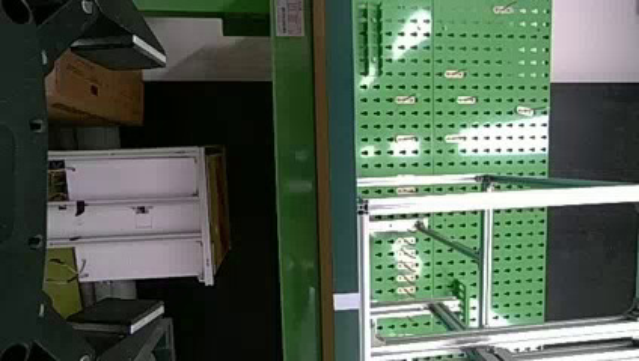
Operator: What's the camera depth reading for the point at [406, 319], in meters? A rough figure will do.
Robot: 1.3 m
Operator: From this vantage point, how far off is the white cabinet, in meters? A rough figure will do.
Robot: 0.8 m
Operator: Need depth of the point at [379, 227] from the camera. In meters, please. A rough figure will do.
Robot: 1.2 m
